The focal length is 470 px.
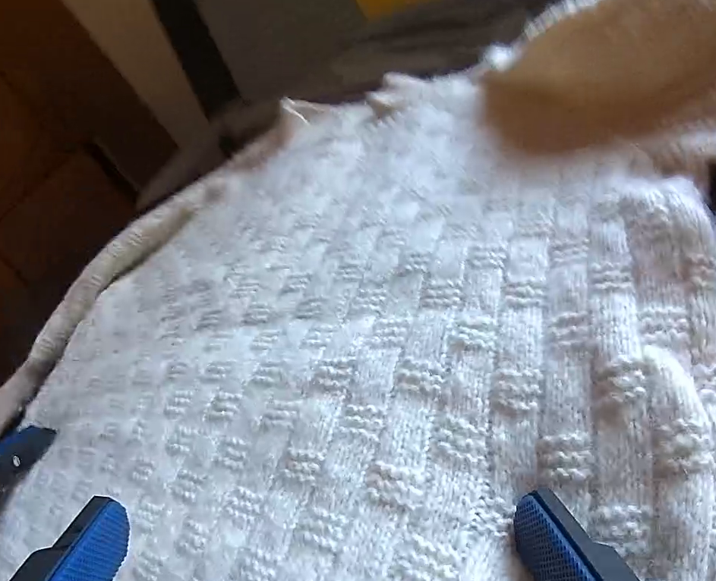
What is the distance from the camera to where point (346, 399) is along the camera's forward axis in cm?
16.9

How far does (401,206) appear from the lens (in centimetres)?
25.5

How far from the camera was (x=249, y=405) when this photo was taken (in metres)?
0.191

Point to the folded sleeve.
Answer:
[699, 25]

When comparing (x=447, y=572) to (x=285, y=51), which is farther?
(x=285, y=51)

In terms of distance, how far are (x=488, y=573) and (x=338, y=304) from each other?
0.140 metres

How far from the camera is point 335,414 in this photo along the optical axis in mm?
166

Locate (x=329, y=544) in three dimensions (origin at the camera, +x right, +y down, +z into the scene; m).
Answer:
(-0.008, 0.078, 0.127)

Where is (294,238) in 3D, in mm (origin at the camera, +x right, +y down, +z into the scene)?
(-39, -33, 288)

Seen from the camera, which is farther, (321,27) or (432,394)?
(321,27)

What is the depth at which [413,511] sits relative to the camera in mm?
125

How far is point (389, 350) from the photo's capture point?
0.177 metres

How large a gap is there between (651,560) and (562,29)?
0.864ft

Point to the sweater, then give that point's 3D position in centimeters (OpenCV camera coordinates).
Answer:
(358,359), at (0.0, 2.7, 18.1)

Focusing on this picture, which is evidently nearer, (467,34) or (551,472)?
(551,472)

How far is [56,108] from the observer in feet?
3.454

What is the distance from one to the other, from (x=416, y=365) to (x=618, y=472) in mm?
81

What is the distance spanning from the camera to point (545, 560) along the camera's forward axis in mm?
89

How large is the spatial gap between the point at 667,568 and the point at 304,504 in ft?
0.374
